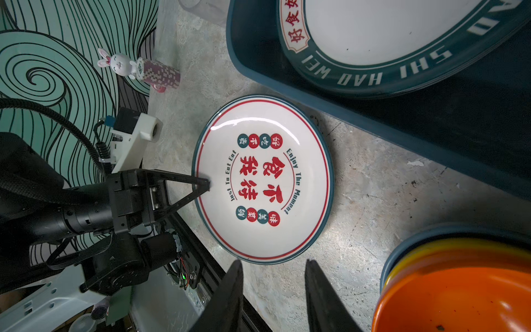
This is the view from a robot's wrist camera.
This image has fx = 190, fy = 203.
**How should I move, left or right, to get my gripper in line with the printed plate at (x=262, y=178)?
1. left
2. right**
1

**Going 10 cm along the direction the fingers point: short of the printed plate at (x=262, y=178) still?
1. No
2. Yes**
2

